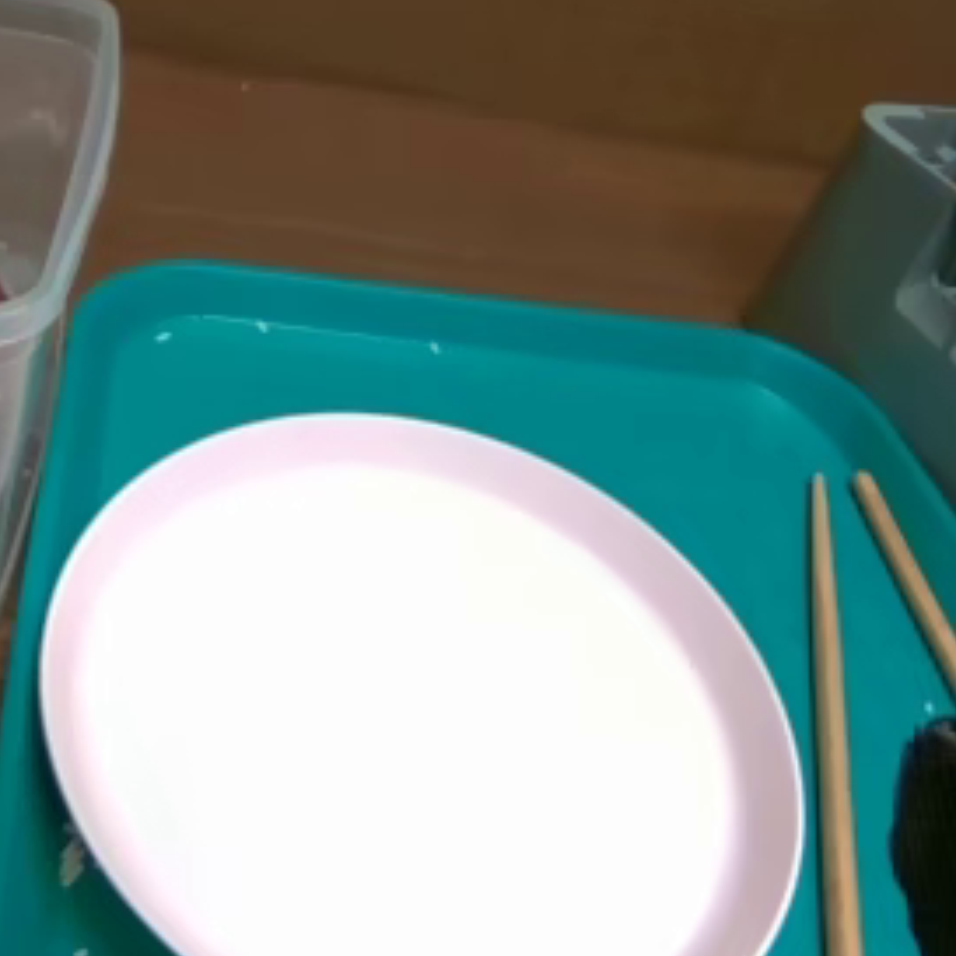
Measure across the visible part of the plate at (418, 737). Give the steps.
Actual size ≈ 18.4 cm
Opposite edges: (43, 700), (779, 700)
Apparent size = 779 - 43 = 736 px
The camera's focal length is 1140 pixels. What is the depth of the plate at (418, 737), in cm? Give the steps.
Depth = focal length × actual size / apparent size = 1140 × 18.4 / 736 = 28.5 cm
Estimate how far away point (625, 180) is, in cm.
59.6
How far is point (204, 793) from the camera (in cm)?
25.7
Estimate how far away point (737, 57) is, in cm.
62.2
